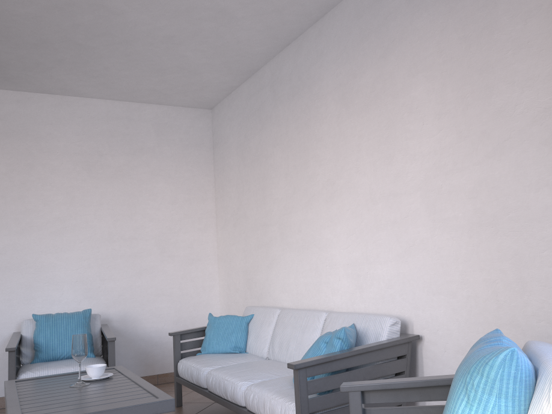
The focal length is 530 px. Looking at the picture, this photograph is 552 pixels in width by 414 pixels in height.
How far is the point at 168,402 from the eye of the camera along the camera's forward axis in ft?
8.38

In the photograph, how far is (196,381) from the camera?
3.92 metres

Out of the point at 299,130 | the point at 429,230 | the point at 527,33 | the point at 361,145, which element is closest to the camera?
the point at 527,33

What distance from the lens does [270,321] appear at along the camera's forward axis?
4.18 meters

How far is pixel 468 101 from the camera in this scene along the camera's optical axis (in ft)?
8.86

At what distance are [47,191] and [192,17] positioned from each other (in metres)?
2.37

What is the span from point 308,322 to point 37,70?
3.19 meters

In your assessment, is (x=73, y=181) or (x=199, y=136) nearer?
(x=73, y=181)

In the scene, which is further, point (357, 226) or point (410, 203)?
point (357, 226)

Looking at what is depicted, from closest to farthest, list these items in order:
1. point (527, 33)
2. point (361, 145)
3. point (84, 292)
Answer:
1. point (527, 33)
2. point (361, 145)
3. point (84, 292)

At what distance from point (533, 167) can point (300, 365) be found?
1.42 metres

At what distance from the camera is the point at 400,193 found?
317cm

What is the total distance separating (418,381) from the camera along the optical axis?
1.97 meters

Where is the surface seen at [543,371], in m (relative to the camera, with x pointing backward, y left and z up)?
(-1.41, -0.71, -0.44)

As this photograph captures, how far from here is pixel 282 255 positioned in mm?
4481

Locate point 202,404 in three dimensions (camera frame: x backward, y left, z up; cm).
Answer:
(-443, 61, -163)

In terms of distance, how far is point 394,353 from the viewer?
9.47 feet

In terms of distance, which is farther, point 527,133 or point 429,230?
point 429,230

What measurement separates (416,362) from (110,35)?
3178mm

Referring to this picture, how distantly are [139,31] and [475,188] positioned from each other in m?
2.74

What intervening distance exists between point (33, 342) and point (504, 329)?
3.78 metres

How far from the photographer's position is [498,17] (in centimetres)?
254

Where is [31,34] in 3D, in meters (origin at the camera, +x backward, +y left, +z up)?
(-3.98, 1.82, 1.28)
